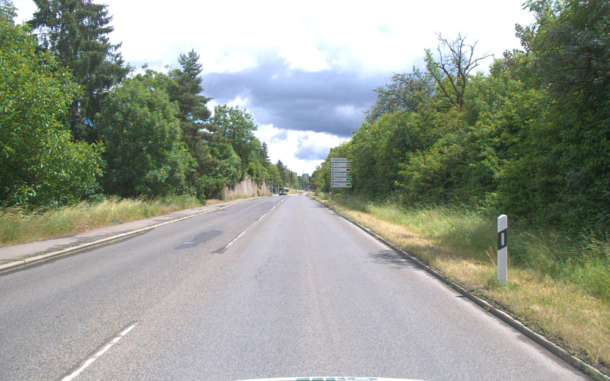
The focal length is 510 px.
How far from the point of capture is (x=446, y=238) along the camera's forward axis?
1456cm

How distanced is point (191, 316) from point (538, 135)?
36.8 ft

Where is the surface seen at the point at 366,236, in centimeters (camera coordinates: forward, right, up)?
(1682, 186, -152)

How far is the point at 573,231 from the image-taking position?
11.6m

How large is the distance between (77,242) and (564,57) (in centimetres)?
1423

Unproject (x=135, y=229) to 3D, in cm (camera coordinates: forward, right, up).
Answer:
(2088, -712, -161)

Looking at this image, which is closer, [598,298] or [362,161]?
[598,298]

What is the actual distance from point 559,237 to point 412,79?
34.0 m

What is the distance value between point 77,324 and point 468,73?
30.5 metres

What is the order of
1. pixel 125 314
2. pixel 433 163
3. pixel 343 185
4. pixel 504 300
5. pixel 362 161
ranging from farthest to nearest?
pixel 343 185
pixel 362 161
pixel 433 163
pixel 504 300
pixel 125 314

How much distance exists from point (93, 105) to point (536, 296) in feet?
101

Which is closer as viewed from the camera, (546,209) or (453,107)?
(546,209)

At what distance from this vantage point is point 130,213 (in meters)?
25.5

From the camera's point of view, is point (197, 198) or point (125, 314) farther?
point (197, 198)

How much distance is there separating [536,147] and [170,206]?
2454cm

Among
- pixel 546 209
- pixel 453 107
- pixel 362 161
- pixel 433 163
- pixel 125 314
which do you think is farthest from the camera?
pixel 362 161

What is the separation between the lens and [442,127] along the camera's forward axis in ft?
98.4

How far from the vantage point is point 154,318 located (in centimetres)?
597

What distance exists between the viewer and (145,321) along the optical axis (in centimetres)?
591

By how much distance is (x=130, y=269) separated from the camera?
10.1 meters

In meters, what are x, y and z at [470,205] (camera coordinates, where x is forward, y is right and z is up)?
(21.22, 6.63, -0.70)

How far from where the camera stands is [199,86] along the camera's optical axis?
44453 mm

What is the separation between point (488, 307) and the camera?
22.3 ft
